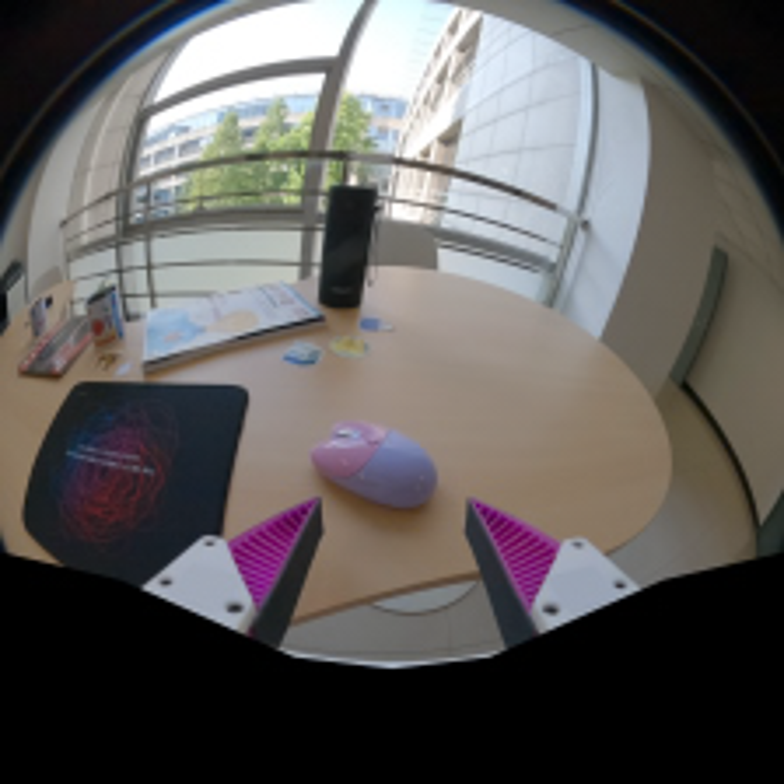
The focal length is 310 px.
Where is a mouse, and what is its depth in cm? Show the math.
Pixel: (379, 463)
Endpoints: (329, 439), (433, 491)
Apparent size = √((433 − 329)² + (491 − 439)²) = 116 px
Physical size ≈ 8.7 cm
Distance from the camera = focal length × physical size / apparent size = 310 × 8.7 / 116 = 23.2 cm
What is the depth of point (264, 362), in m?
0.348
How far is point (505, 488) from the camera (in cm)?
25.5
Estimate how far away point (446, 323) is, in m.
0.523
